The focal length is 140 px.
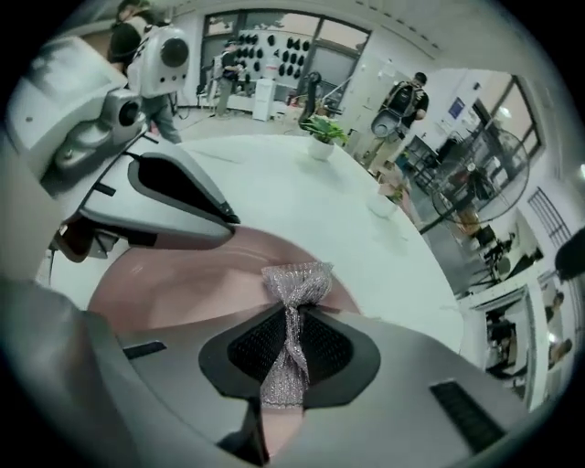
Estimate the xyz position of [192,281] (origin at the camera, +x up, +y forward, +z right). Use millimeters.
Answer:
(-43, 106, -93)

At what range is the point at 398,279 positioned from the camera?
18.5 cm

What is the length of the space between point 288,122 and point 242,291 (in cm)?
317.8

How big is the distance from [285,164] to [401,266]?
0.284 metres

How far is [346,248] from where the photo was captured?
0.187 m

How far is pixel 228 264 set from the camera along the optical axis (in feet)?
0.399

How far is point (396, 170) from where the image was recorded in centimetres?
19.8

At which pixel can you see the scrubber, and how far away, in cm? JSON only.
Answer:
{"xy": [290, 321], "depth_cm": 10.3}

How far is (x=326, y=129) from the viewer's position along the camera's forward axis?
24.2cm

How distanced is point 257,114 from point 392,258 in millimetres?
3200

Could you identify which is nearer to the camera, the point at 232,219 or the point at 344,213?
the point at 232,219

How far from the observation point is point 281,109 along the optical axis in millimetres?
2154

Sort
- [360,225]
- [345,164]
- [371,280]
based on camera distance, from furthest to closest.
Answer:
[345,164] > [360,225] > [371,280]

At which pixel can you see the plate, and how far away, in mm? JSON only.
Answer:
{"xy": [175, 284], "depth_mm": 99}

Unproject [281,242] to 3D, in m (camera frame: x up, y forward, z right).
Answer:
(-0.006, 0.120, -0.011)

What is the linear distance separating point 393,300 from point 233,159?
0.352m

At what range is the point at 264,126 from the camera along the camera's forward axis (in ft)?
6.767

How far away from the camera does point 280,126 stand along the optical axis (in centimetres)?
219.4

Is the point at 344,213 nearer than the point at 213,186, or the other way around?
the point at 213,186
